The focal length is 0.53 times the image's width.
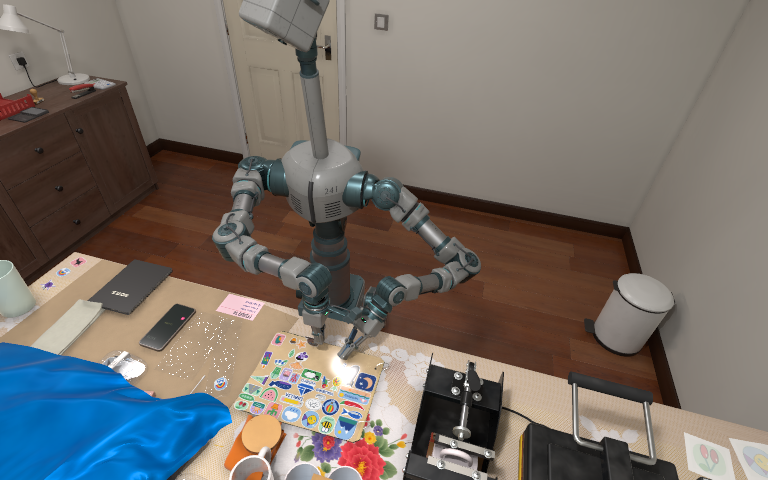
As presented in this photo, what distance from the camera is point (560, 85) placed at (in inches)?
96.29

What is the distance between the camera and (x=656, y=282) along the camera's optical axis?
203.6 centimetres

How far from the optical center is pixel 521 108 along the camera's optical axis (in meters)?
2.586

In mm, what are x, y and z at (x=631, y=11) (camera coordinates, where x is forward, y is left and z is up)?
(2144, -1272, 1174)

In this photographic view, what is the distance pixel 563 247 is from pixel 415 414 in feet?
6.978

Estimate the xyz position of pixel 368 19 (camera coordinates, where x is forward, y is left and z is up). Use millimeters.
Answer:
(2519, 94, 1331)

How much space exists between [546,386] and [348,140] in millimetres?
2337

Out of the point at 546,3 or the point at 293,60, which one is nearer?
the point at 546,3

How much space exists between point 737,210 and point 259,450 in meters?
2.021

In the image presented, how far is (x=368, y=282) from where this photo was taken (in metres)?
2.482

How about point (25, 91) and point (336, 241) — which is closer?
point (336, 241)

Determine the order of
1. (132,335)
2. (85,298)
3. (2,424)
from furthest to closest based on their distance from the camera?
(85,298) → (132,335) → (2,424)

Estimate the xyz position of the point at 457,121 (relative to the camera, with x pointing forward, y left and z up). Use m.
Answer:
(2.748, -0.484, 0.781)

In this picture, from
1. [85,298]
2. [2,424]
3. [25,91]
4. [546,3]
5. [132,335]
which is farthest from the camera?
[25,91]

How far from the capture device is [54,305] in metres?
1.280

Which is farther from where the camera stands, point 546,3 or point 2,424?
point 546,3

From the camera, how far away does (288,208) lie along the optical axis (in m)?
3.023

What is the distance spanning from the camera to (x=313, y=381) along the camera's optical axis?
111.4cm

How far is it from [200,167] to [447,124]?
79.94 inches

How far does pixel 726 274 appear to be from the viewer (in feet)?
5.653

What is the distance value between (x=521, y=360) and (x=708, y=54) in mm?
1856

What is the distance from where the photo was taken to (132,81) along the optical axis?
317.9 centimetres

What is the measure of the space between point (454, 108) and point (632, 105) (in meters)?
1.023
